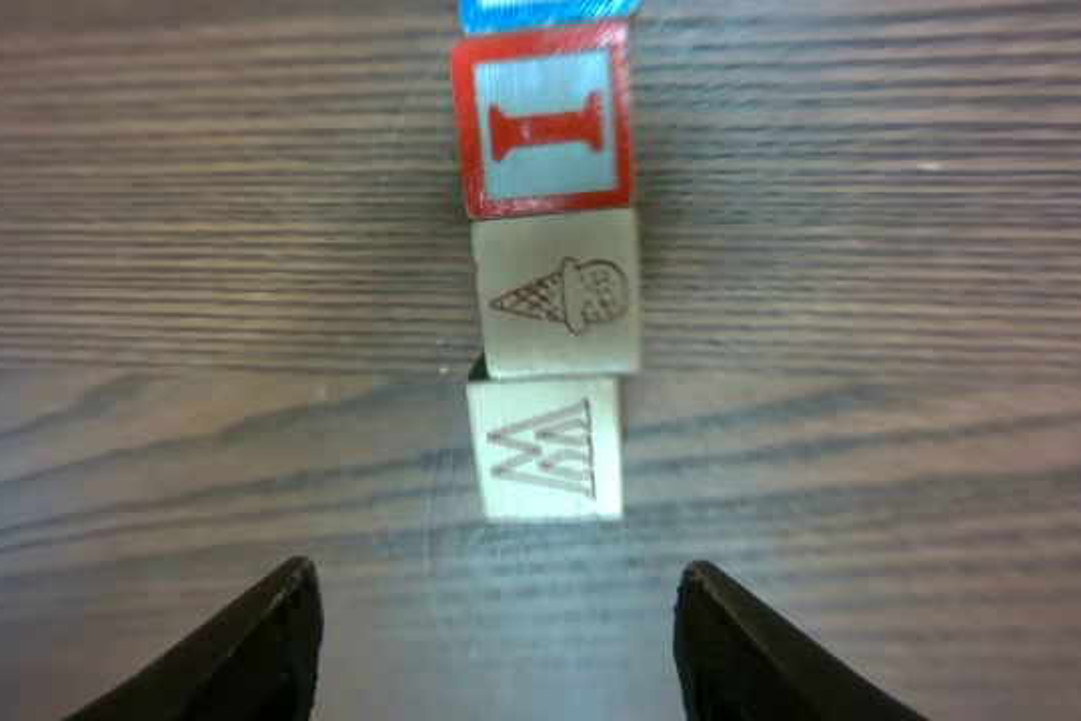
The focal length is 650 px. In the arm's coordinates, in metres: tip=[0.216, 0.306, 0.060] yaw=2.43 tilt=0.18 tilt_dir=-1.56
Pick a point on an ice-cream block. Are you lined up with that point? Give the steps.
Ice-cream block: at (555, 261)
Spot straight below the gripper: (517, 478)
Error right in the image: about 0.006 m
Error up in the image: about 0.044 m
Image right, in the arm's axes = (cos(yaw), sin(yaw)) = (cos(2.43), sin(2.43)) = (-0.757, 0.653)
Image up, in the arm's axes = (-sin(yaw), cos(yaw)) = (-0.653, -0.757)
Move = error right * image right + error up * image up = 0.006 * (-0.757, 0.653) + 0.044 * (-0.653, -0.757) = (-0.033, -0.029) m
New position = tip + move = (0.216, 0.306) + (-0.033, -0.029) = (0.183, 0.277) m
Distance to move = sqrt((-0.033)^2 + (-0.029)^2) = 0.044 m
Lined up (within 0.02 m)? 0.044 >= 0.02, so no
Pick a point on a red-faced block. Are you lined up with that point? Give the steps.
Red-faced block: at (543, 81)
Spot straight below the gripper: (517, 478)
Error right in the image: about 0.003 m
Error up in the image: about 0.074 m
Image right, in the arm's axes = (cos(yaw), sin(yaw)) = (cos(2.43), sin(2.43)) = (-0.757, 0.653)
Image up, in the arm's axes = (-sin(yaw), cos(yaw)) = (-0.653, -0.757)
Move = error right * image right + error up * image up = 0.003 * (-0.757, 0.653) + 0.074 * (-0.653, -0.757) = (-0.051, -0.054) m
New position = tip + move = (0.216, 0.306) + (-0.051, -0.054) = (0.165, 0.252) m
Distance to move = sqrt((-0.051)^2 + (-0.054)^2) = 0.074 m
Lined up (within 0.02 m)? 0.074 >= 0.02, so no
